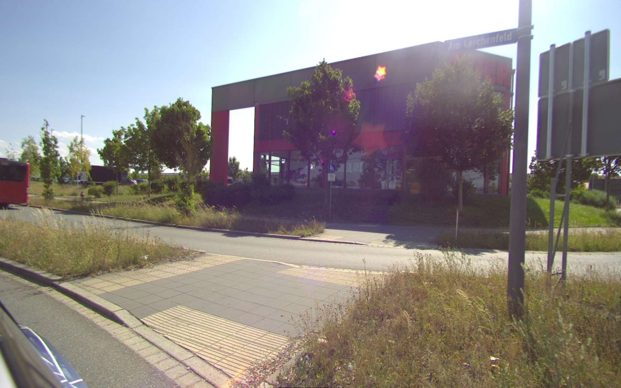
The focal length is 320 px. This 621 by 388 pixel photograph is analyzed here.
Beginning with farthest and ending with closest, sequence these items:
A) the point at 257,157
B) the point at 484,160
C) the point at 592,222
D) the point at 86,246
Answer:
the point at 257,157 → the point at 592,222 → the point at 484,160 → the point at 86,246

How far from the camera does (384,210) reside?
18140 millimetres

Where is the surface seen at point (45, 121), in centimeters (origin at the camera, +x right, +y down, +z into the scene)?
(-1930, -513, 2395)

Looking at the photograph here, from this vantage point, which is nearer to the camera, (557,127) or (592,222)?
(592,222)

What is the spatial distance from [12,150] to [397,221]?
62705mm

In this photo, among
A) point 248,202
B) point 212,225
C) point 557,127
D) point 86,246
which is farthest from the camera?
point 557,127

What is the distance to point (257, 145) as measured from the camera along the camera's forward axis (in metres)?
32.0

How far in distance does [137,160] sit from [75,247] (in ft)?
83.6

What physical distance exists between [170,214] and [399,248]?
36.8 feet

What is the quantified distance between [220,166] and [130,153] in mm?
8892

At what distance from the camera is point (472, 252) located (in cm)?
918

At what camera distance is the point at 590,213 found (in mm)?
19089

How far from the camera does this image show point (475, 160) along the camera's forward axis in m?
17.0

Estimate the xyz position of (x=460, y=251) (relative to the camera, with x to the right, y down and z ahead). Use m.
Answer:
(4.50, 1.66, 9.39)

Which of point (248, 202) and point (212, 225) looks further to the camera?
point (248, 202)

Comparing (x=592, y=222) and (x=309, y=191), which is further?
(x=309, y=191)

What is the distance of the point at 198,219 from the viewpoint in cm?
1440

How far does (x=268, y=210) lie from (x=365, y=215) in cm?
676

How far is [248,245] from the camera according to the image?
9904mm

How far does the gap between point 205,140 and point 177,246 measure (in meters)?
18.2

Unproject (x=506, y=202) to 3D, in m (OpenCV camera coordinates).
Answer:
(12.85, 0.62, 20.71)

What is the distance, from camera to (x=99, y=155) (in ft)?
102

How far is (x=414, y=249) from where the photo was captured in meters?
9.76
